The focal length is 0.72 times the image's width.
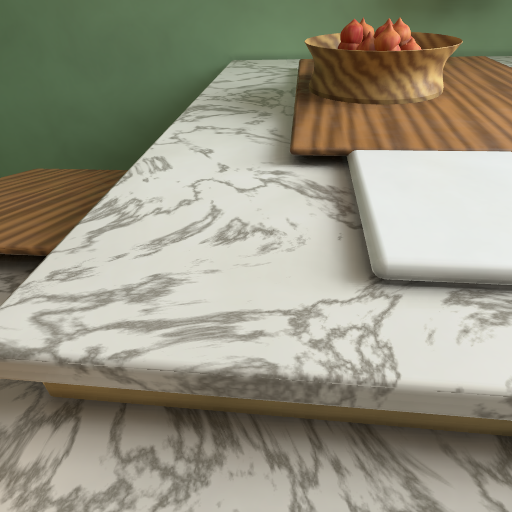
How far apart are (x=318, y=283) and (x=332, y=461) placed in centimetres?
20.5

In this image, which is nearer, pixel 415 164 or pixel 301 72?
pixel 415 164

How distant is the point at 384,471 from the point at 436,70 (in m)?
1.02

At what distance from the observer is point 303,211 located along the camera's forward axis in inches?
25.05

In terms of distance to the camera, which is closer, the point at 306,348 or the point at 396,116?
the point at 306,348

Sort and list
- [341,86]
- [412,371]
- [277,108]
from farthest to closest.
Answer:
[277,108], [341,86], [412,371]

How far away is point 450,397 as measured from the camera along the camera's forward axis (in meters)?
0.36

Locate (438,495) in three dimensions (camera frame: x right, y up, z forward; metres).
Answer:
(0.190, -0.249, 0.389)

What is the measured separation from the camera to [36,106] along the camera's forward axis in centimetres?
217.1

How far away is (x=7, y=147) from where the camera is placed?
2348 millimetres

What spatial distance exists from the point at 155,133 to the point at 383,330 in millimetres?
2076

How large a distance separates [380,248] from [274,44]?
1717 millimetres

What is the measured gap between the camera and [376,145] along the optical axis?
0.77m

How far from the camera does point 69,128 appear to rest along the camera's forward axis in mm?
2228

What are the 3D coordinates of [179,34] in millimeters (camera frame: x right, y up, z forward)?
(-382, 1107, 1873)

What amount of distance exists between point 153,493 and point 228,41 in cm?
197.5

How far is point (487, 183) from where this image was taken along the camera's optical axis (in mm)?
623

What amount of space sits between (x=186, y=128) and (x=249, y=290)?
0.70 m

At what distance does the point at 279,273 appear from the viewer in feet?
1.65

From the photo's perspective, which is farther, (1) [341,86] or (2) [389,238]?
(1) [341,86]

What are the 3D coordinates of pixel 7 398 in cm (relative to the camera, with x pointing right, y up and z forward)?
(-33.0, -18.9, 49.8)

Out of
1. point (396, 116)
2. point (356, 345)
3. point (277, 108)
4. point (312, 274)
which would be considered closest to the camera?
point (356, 345)

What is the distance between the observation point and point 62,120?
2.20m
